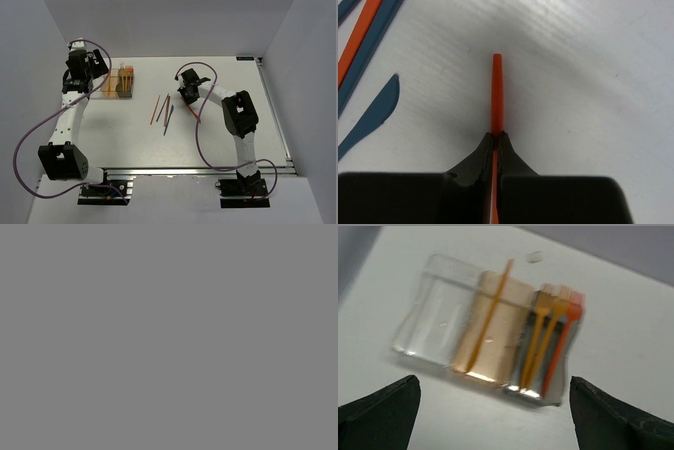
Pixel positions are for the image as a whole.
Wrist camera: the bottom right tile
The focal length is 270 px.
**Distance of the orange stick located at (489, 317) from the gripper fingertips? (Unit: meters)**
roughly 0.268 m

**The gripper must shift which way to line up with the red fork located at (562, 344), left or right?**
right

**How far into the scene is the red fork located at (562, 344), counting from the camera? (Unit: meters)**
roughly 0.420 m

